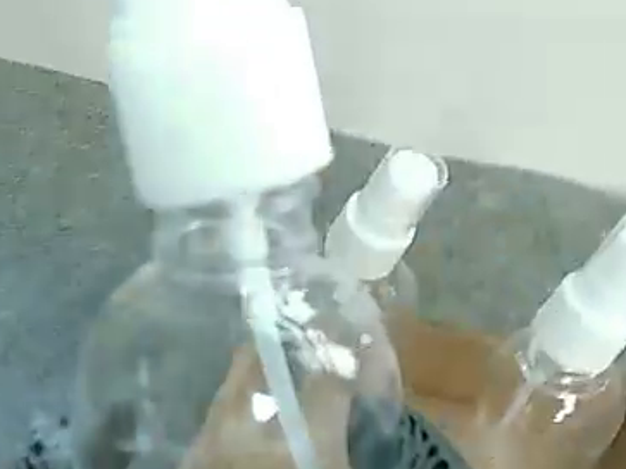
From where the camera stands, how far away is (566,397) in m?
0.226

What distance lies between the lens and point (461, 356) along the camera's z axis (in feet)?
1.002

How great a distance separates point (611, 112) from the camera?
0.383 meters

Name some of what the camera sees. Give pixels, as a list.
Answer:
- clear bottle (231, 421)

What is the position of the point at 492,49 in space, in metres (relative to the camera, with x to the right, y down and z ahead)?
(0.086, -0.089, 0.384)

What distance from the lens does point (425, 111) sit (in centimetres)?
41.7

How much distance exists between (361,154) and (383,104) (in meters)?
0.029

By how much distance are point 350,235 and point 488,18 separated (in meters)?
0.191

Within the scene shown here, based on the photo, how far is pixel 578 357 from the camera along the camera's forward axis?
0.207 m

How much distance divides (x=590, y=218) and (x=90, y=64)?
0.305 m

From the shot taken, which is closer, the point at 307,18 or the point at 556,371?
the point at 556,371

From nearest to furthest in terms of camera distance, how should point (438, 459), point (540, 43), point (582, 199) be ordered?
1. point (438, 459)
2. point (540, 43)
3. point (582, 199)

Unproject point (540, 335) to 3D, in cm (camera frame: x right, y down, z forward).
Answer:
(6.1, 2.7, 21.4)

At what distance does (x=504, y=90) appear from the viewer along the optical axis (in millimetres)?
395

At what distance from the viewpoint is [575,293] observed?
0.203 metres

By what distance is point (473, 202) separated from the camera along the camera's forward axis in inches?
15.93

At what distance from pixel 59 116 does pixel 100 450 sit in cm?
39.4

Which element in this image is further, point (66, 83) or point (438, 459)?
point (66, 83)
